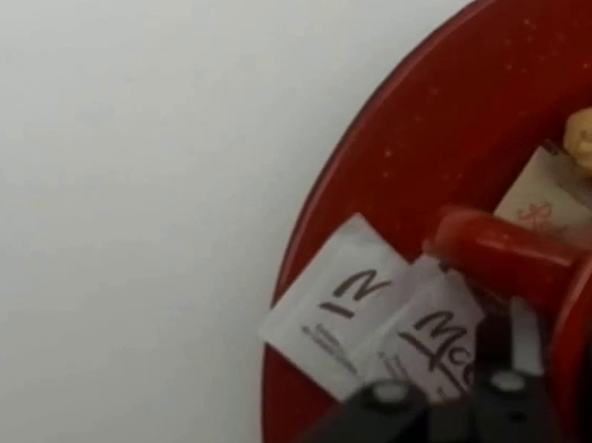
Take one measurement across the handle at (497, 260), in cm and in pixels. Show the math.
True span ~ 1.6 cm
Opposite edges: (486, 289), (513, 224)
Span in pixels = sqrt((513 - 486)**2 + (289 - 224)**2) = 70 px
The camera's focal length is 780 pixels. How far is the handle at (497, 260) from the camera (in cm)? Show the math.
Depth = focal length * true span / span in pixels = 780 * 1.6 / 70 = 17.8 cm
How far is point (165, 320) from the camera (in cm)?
22.2
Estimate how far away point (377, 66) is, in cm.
22.7
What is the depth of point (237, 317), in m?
0.223
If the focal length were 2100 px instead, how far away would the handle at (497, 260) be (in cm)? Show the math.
Depth = focal length * true span / span in pixels = 2100 * 1.6 / 70 = 48.0 cm
